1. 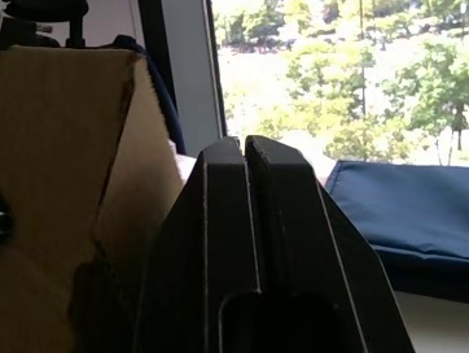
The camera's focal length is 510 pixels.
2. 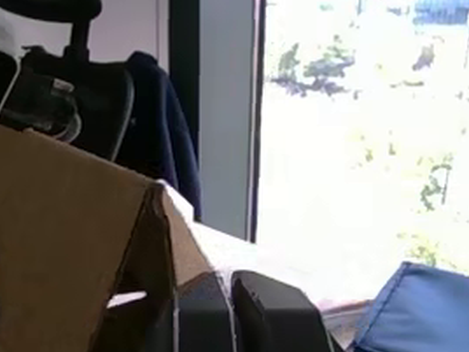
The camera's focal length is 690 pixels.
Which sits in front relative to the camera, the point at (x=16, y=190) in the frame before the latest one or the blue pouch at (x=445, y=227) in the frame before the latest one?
The point at (x=16, y=190) in the frame before the latest one.
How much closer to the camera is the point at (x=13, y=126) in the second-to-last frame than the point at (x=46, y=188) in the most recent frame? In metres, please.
0.037 m.
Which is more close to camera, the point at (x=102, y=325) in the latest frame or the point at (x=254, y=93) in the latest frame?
The point at (x=102, y=325) in the latest frame.
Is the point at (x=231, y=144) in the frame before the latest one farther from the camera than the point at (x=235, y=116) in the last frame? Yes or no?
No.
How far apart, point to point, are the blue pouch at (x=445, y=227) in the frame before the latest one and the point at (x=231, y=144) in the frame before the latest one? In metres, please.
Approximately 0.419 m.
